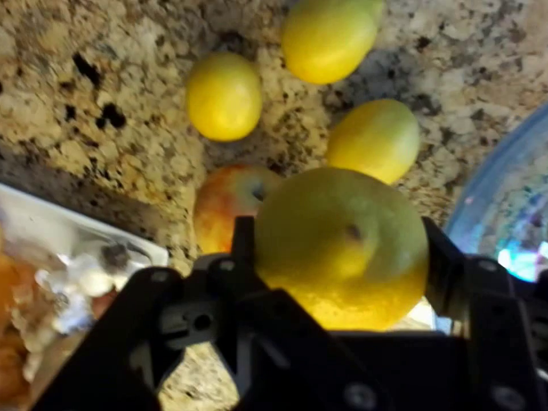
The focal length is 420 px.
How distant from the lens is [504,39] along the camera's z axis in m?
0.296

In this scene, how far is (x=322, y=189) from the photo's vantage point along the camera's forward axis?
0.152 meters

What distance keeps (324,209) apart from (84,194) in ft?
1.010

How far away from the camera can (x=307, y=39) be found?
25.8 cm

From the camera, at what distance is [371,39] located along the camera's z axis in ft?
0.879

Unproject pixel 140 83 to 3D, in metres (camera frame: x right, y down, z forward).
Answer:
(-0.110, -0.100, 0.338)

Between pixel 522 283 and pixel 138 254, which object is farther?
pixel 138 254

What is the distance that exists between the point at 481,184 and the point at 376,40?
5.36 inches

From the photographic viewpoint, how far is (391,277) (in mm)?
138

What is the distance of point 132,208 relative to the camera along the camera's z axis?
38.2cm

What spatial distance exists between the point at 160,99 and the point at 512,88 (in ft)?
0.872

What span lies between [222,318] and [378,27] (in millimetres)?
259

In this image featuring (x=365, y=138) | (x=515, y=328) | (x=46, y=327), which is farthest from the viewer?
(x=46, y=327)

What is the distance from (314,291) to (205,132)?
0.191m

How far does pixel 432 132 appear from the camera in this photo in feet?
1.064

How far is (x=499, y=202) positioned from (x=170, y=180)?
0.252 meters

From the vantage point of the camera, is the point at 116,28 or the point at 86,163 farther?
the point at 86,163

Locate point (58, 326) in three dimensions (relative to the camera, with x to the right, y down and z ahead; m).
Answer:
(-0.197, 0.111, 0.376)

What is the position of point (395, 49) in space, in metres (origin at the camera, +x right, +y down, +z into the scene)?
(0.087, -0.113, 0.306)

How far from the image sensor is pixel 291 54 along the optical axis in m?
0.269

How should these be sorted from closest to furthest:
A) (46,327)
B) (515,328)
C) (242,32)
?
(515,328)
(242,32)
(46,327)

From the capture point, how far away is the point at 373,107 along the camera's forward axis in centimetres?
28.5
